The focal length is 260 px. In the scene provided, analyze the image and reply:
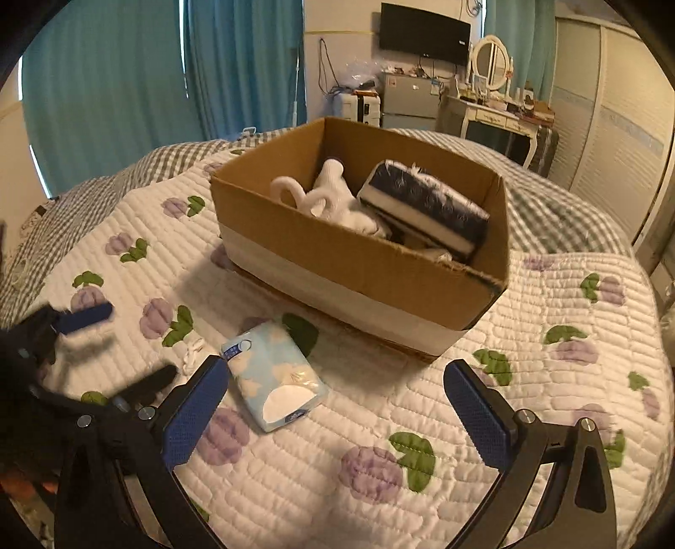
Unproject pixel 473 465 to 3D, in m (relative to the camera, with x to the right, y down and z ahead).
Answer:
(0.093, 0.124, 0.127)

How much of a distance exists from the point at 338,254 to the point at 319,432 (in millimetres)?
122

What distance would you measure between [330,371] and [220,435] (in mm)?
100

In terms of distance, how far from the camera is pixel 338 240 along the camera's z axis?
0.476 ft

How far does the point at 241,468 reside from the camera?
0.137 m

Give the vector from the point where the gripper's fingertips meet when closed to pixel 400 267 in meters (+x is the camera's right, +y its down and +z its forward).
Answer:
(0.034, -0.045, 0.011)

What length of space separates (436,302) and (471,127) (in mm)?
2174

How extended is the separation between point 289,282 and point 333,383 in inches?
3.33

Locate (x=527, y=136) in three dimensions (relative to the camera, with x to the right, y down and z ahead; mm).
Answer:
(1570, -1211, 1454)

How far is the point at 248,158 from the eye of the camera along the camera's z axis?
19.6cm

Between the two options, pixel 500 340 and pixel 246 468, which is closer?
pixel 246 468

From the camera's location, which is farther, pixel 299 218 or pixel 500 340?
pixel 500 340

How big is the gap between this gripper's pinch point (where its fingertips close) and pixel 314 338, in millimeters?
87

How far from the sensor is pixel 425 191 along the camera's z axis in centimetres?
21.0

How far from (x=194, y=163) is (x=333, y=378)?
427mm

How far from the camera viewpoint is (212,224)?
0.986 ft

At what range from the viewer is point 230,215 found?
178 millimetres

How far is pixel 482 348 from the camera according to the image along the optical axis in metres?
0.211

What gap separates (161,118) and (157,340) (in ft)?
5.629

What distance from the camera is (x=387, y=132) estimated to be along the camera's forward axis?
25.2 centimetres

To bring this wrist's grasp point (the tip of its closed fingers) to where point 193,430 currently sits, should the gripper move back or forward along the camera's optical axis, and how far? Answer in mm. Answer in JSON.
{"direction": "back", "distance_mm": 58}

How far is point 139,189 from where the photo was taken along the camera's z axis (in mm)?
295

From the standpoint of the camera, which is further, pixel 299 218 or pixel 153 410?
pixel 299 218

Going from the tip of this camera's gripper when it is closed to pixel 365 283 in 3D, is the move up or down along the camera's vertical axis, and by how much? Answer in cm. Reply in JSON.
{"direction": "up", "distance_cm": 3.7}

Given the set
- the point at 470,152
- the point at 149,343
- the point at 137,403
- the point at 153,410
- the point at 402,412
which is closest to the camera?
the point at 153,410

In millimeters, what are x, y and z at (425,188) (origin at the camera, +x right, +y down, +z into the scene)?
(78, -84, 210)

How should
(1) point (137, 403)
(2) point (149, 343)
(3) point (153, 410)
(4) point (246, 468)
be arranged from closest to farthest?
(3) point (153, 410) → (1) point (137, 403) → (4) point (246, 468) → (2) point (149, 343)
